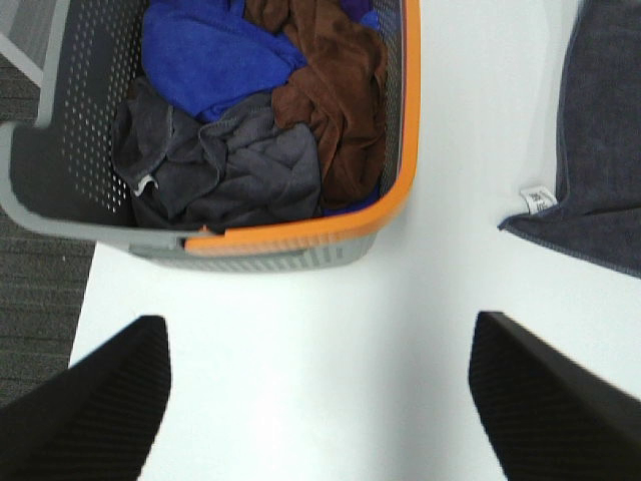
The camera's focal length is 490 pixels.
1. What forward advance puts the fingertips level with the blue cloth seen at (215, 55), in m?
0.399 m
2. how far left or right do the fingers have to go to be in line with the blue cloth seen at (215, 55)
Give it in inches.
left by 3.6 in
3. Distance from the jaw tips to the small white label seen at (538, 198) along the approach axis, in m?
0.342 m
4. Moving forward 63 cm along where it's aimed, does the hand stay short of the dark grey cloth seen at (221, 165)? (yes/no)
no
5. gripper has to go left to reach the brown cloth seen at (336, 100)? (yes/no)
no
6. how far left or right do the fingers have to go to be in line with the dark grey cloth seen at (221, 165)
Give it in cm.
left by 8.1 cm
